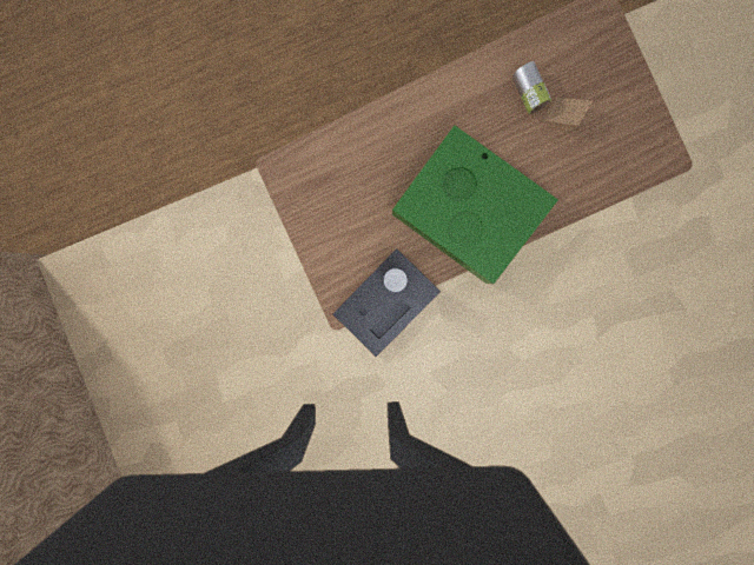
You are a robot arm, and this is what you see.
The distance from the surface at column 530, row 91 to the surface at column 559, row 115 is 60 millimeters.
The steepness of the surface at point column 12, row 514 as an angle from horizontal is 90°.
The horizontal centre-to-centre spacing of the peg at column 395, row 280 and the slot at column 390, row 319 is 63 millimeters.
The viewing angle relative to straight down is 3°.
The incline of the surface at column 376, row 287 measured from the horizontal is 0°.
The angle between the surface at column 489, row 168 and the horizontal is 0°.
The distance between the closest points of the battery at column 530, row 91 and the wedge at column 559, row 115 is 11 millimeters.
